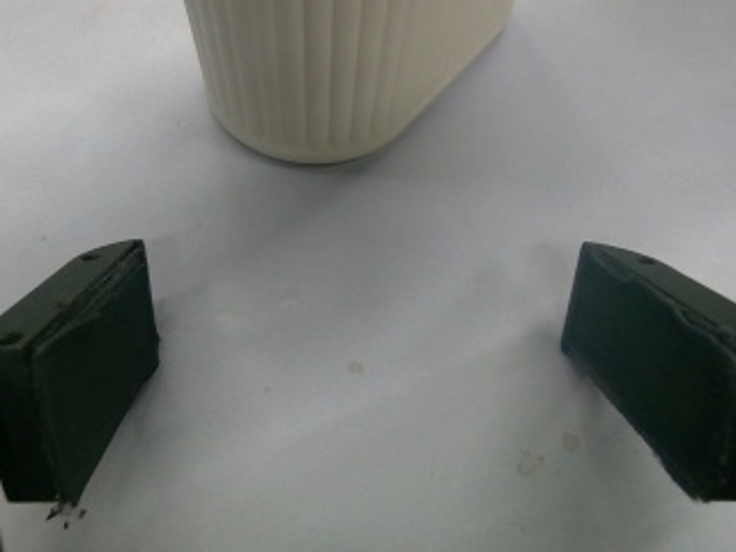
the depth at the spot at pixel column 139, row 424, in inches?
3.6
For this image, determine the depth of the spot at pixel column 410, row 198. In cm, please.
12.0
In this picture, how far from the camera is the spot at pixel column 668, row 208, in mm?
125
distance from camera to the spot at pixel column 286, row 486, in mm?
90
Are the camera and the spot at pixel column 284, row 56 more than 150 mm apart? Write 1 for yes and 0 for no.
0
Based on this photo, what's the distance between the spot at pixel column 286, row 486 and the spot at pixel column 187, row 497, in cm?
1.8
